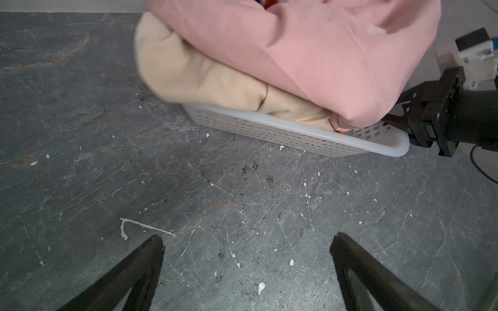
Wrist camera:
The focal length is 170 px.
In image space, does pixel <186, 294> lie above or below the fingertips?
Below.
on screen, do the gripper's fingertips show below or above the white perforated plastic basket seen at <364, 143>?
Below.
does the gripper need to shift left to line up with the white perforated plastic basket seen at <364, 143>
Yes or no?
No.
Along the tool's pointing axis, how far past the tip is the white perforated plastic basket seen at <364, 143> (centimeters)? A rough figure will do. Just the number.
14
